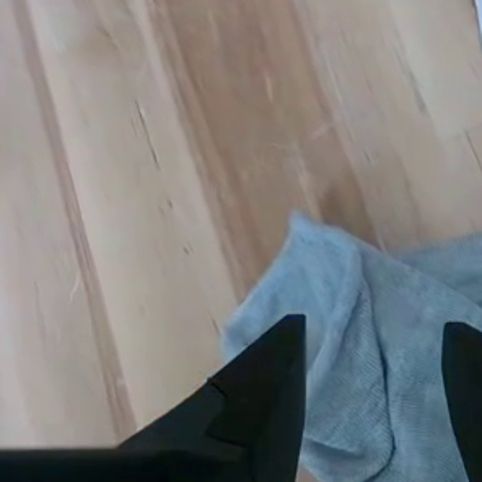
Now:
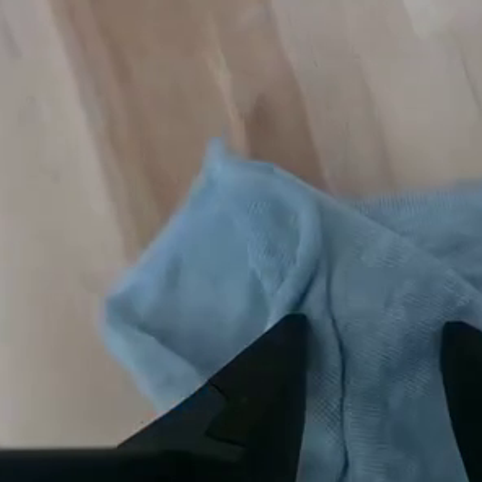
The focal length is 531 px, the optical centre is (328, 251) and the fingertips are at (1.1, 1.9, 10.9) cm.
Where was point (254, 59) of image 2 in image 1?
[325, 161]
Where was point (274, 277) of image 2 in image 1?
[328, 305]
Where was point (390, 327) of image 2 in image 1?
[419, 341]
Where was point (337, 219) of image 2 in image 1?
[380, 263]
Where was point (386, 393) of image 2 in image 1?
[420, 393]
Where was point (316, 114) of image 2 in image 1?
[370, 198]
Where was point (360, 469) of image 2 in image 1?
[405, 451]
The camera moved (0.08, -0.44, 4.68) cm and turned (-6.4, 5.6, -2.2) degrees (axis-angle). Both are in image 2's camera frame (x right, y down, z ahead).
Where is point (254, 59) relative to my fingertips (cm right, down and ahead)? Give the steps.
Match in image 1: (325, 161)
Lens distortion: small
Corrected for the turn = (325, 161) rotated by (6.4, -5.6, 2.2) degrees = (277, 97)
Disparity in y = 97 - 59 = 38 px
Pixels from centre = 97 - 251 = -154 px
Depth = (focal length × move down - pixels from centre × move ahead) / disparity = (531 × (-0.44) - (-154) × 4.68) / 38 = (-233.64 - (-720.72)) / 38 = 487.08 / 38 = 12.8 cm
Right of the camera = (x - centre x) × depth / focal length = (254 - 328) × 12.8 / 531 = -1.8 cm
Down from the camera = (y - centre y) × depth / focal length = (59 - 251) × 12.8 / 531 = -4.6 cm
From the fingertips = (right, down, depth) - fingertips = (-1.8, -4.6, 12.8) - (1.1, 1.9, 10.9) = (-2.9, -6.5, 1.9) cm
Between the fingers? no
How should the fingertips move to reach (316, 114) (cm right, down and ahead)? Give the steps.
Match in image 1: (370, 198)
Lens distortion: small
Corrected for the turn = (370, 198) rotated by (6.4, -5.6, 2.2) degrees = (321, 138)
Disparity in y = 138 - 114 = 24 px
Pixels from centre = 138 - 251 = -113 px
Depth = (focal length × move down - pixels from centre × move ahead) / disparity = (531 × (-0.44) - (-113) × 4.68) / 24 = (-233.64 - (-528.84)) / 24 = 295.2 / 24 = 12.3 cm
Right of the camera = (x - centre x) × depth / focal length = (316 - 328) × 12.3 / 531 = -0.3 cm
Down from the camera = (y - centre y) × depth / focal length = (114 - 251) × 12.3 / 531 = -3.2 cm
From the fingertips = (right, down, depth) - fingertips = (-0.3, -3.2, 12.3) - (1.1, 1.9, 10.9) = (-1.4, -5.1, 1.4) cm
Between the fingers? no
